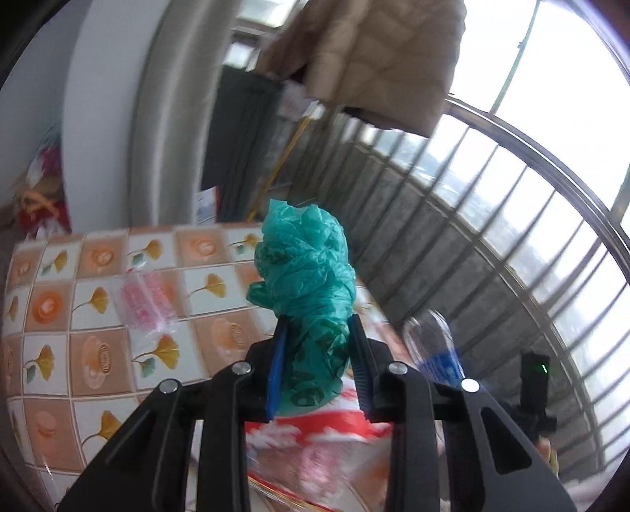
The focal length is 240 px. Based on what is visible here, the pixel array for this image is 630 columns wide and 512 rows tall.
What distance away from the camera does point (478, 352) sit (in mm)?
829

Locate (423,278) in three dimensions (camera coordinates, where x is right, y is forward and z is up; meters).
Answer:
(0.503, 1.048, -0.071)

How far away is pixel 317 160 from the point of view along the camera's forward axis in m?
1.583

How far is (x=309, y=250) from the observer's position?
11.9 centimetres

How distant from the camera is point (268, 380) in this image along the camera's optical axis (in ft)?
0.245

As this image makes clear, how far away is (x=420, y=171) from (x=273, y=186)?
0.903 metres

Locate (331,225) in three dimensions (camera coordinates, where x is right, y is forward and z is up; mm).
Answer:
(9, 132, 21)

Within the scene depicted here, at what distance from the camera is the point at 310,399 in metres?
0.099

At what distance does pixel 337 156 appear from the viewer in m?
1.429

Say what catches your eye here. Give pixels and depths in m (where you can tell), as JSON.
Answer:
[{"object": "beige quilted coat", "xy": [377, 59]}, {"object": "crumpled green bag", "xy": [307, 275], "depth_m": 0.114}]

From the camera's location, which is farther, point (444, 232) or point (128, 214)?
point (444, 232)

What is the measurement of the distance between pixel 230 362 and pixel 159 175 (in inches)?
26.45

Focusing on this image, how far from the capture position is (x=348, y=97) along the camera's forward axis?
68.4cm

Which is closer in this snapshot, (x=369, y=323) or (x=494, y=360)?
(x=369, y=323)

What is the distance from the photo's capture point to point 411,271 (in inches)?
43.14

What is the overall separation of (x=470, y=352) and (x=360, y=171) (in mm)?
1109

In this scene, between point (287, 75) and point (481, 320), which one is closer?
point (287, 75)

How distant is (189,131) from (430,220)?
102.3 cm
